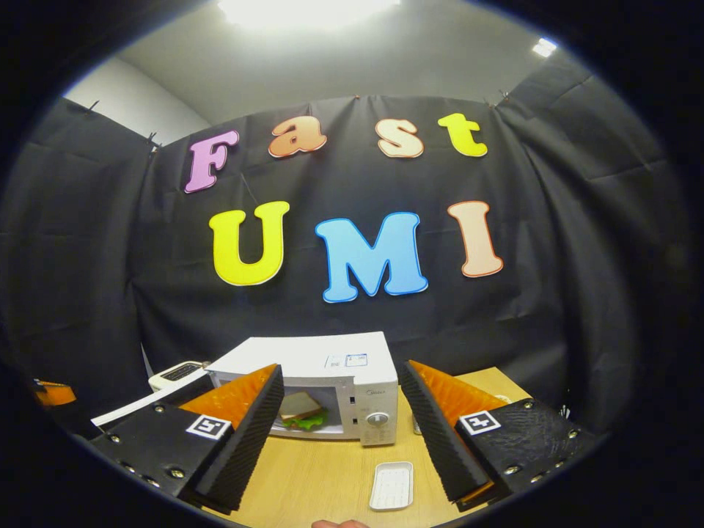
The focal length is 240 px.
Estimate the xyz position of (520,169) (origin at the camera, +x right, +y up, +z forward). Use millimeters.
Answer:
(742, 468, 749)

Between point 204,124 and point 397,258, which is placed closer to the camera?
point 397,258

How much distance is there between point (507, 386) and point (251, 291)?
92.3cm

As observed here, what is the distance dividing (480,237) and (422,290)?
1.035 feet

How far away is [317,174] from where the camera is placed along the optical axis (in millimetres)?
784

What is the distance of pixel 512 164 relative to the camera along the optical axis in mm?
765

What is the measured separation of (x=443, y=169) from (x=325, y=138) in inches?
18.66

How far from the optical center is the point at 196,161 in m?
0.78

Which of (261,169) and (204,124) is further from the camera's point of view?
(204,124)

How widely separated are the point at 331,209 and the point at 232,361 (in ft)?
2.00

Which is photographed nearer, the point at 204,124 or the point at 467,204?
the point at 467,204

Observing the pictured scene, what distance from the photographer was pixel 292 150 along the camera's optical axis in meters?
0.79

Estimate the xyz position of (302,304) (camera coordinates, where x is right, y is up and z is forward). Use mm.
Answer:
(-164, -154, 759)

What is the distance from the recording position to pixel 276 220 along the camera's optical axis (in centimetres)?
76.5

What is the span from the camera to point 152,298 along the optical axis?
69.7 centimetres

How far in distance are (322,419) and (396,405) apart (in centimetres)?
21.2

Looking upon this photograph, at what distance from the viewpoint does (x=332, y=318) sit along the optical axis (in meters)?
0.76

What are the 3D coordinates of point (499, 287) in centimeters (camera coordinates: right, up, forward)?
(54.7, -9.2, 73.9)

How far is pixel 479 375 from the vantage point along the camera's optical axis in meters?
0.62

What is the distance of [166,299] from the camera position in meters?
0.70

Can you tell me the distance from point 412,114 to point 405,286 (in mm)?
840
